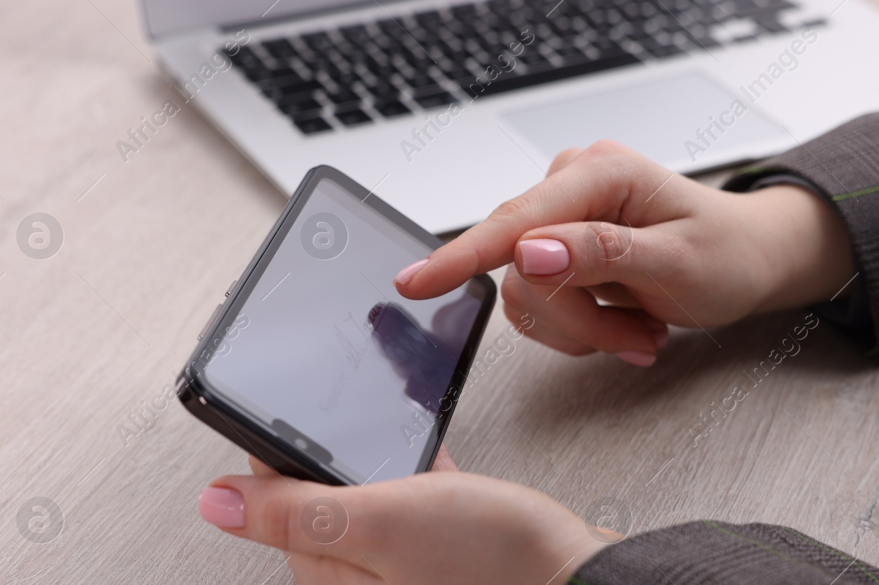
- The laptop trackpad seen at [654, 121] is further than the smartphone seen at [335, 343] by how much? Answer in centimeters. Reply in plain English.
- Around 16.8 centimetres deeper.
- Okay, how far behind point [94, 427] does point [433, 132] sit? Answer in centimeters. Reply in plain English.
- Close to 10.9 centimetres.
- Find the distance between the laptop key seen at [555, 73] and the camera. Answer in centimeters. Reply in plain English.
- Depth: 57.1 centimetres.
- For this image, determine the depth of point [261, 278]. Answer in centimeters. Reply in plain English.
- I'd say 37.2 centimetres.
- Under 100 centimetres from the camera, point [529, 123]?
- yes
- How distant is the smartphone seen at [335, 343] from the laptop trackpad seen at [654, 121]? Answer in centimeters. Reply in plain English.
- My estimate is 23.3 centimetres.
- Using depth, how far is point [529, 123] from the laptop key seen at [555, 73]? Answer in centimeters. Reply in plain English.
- Best guess: 4.0 centimetres.
